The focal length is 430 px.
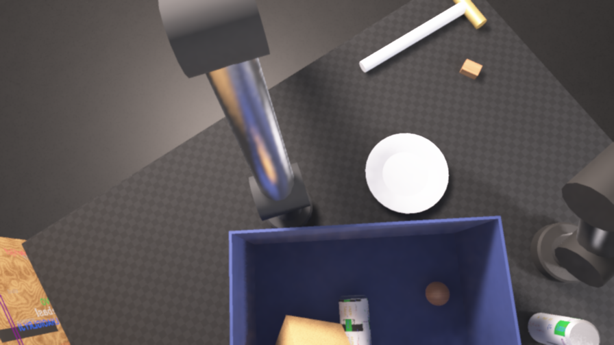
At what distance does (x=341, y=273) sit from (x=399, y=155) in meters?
0.264

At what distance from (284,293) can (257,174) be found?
13.12 inches

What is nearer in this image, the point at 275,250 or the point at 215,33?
the point at 215,33

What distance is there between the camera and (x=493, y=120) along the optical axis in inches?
35.14

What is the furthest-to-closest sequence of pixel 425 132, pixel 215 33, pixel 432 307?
pixel 425 132, pixel 432 307, pixel 215 33

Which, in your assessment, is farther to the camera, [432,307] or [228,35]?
[432,307]

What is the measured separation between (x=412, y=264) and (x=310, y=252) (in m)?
0.198

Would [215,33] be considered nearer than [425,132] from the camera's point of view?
Yes

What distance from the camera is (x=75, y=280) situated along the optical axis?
2.771ft

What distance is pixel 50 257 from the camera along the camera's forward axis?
85.7 cm

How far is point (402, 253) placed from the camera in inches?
32.76

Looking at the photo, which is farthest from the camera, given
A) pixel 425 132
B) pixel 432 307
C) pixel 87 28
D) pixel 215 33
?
pixel 87 28

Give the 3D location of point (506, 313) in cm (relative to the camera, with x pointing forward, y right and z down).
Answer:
(61.9, 28.7, 20.3)

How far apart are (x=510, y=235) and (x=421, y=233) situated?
0.181 meters

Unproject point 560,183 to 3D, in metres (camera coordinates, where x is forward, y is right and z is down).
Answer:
(0.857, 0.506, 0.021)

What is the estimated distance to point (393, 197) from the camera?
0.852 metres

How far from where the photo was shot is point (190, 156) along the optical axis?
2.942 feet

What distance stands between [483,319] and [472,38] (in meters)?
0.587

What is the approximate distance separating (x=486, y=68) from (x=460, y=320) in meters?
0.523

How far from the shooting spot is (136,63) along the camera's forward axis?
5.783 ft

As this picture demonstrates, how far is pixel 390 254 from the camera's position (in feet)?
2.731

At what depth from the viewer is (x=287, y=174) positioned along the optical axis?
60.9cm

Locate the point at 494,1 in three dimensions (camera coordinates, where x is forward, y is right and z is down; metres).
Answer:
(1.773, 0.775, -0.710)
